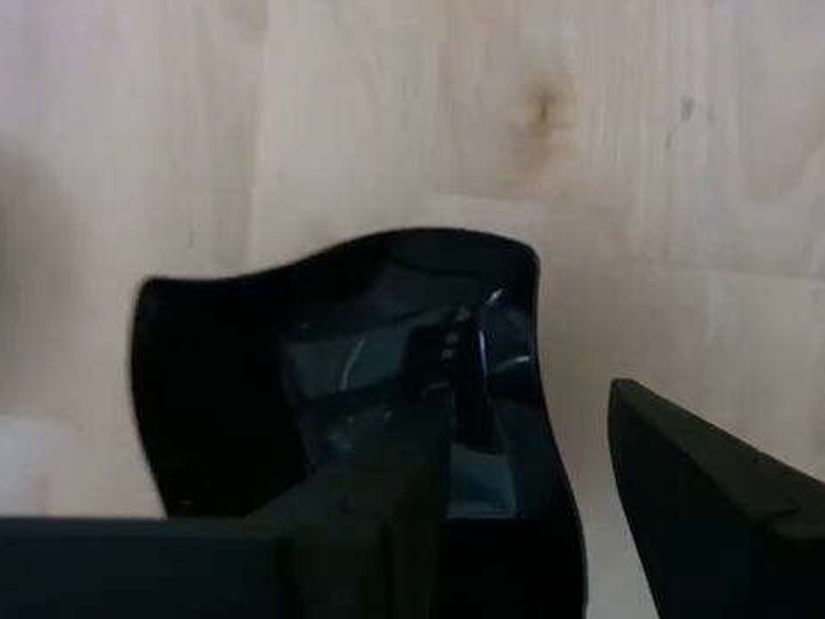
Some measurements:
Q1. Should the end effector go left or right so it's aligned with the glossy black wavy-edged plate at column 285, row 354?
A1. left

